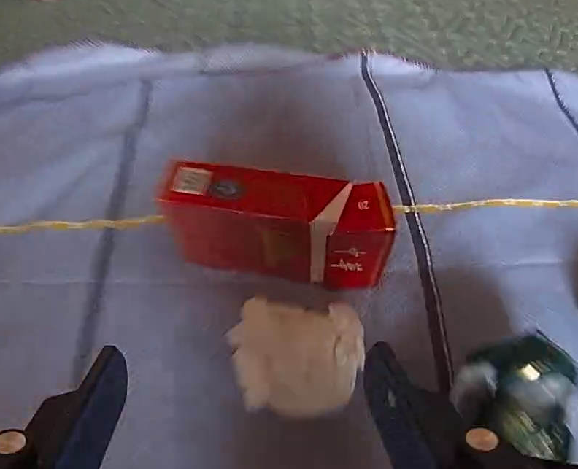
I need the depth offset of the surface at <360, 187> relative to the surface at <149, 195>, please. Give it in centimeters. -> -7.3 cm.
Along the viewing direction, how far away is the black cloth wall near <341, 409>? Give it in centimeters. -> I can't answer that: there isn't a black cloth wall in the photo.
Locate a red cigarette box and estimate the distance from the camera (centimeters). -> <281, 223>, 17.3 cm
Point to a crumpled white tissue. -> <298, 362>
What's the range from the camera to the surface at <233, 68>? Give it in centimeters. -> 32.2 cm.
